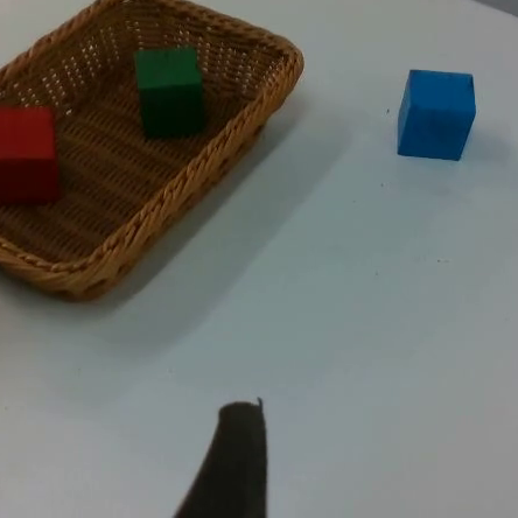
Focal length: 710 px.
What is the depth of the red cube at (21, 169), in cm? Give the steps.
Real size ≈ 6.9 cm
Edge pixels: (21, 107), (21, 203)
Size in pixels = 203 − 107 = 96 px
Distance from the camera = focal length × real size / size in pixels = 710 × 6.9 / 96 = 51.0 cm
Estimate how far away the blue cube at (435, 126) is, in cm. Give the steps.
Real size ≈ 6.7 cm
Edge pixels: (433, 158), (440, 72)
Size in pixels = √((440 − 433)² + (158 − 72)²) = 86 px
Distance from the camera = focal length × real size / size in pixels = 710 × 6.7 / 86 = 55.3 cm
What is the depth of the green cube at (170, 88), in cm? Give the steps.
Real size ≈ 6.8 cm
Edge pixels: (166, 49), (175, 136)
Size in pixels = √((175 − 166)² + (136 − 49)²) = 87 px
Distance from the camera = focal length × real size / size in pixels = 710 × 6.8 / 87 = 55.5 cm
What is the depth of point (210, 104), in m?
0.607
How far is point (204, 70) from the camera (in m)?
0.616
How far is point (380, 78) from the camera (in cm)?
64.7
